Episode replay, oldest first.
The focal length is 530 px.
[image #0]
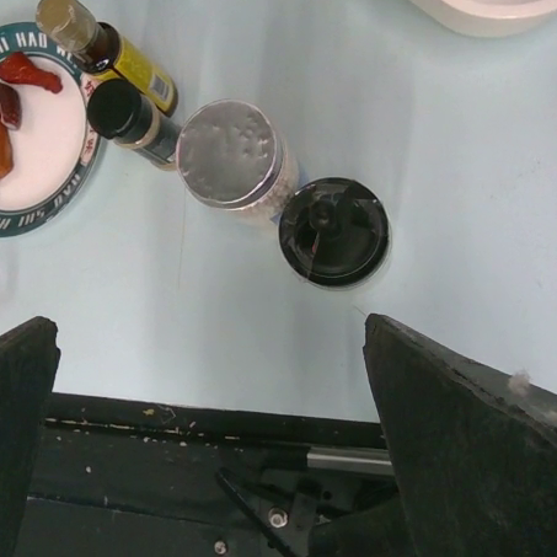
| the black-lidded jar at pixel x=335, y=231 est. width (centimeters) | 6.0 |
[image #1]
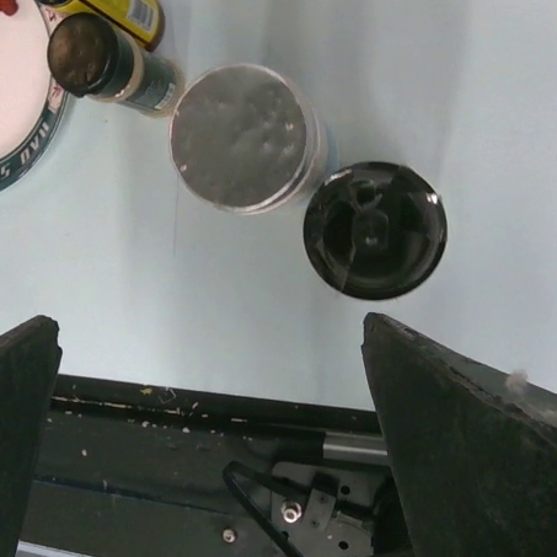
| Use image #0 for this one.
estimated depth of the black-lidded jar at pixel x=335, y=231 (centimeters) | 29.1 |
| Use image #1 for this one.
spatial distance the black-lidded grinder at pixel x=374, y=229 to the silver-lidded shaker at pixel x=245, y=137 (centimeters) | 7.0 |
